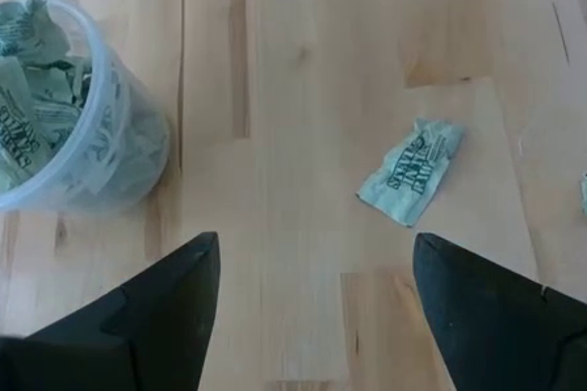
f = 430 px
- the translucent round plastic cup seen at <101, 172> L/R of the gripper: Left.
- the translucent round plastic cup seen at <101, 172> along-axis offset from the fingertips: 3.5 in.
